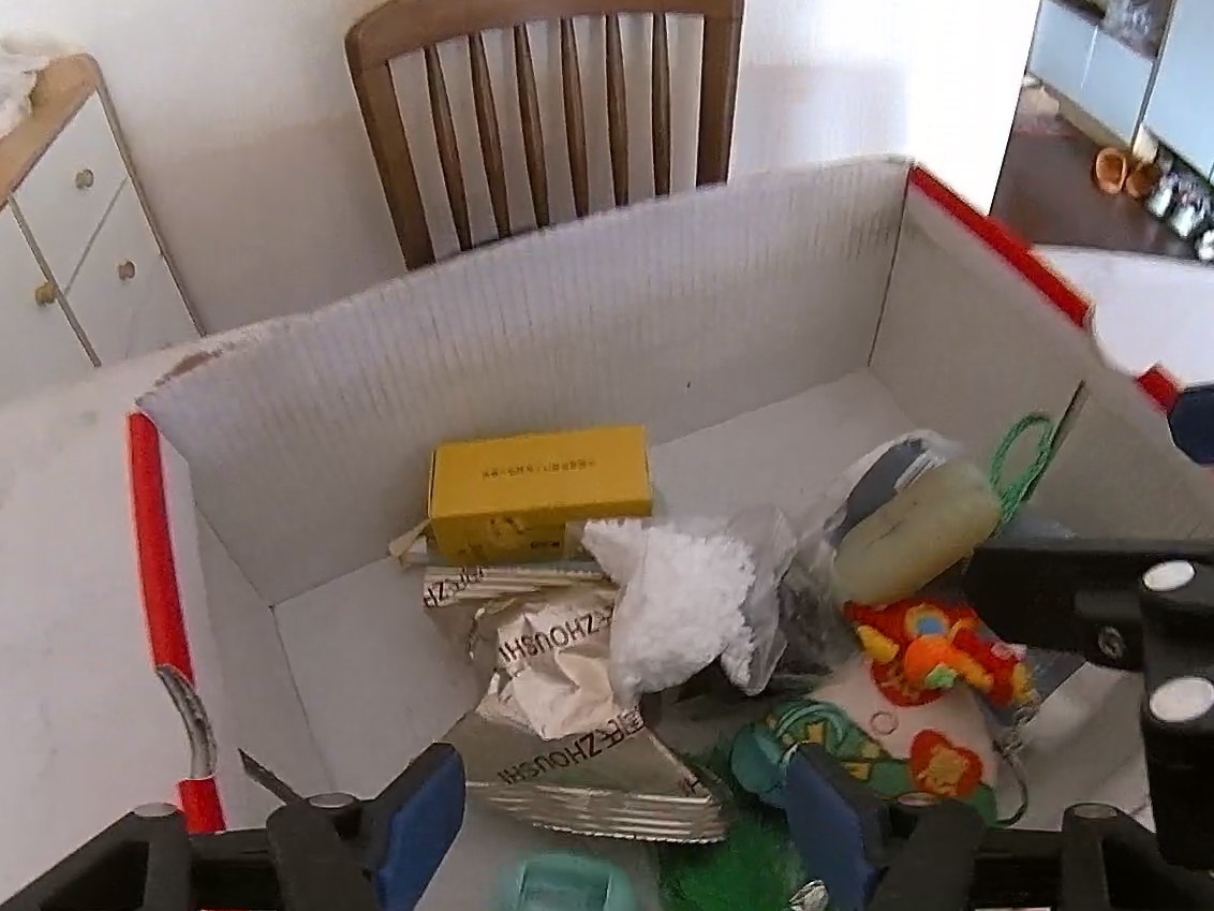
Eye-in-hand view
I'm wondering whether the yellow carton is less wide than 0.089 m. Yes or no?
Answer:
yes
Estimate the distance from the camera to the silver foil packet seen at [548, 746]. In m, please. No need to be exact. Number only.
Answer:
0.21
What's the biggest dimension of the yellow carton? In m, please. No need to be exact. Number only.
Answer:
0.07
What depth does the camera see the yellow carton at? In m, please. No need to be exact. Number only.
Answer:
0.25
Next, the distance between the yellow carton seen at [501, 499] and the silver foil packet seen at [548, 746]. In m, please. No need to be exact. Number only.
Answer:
0.08
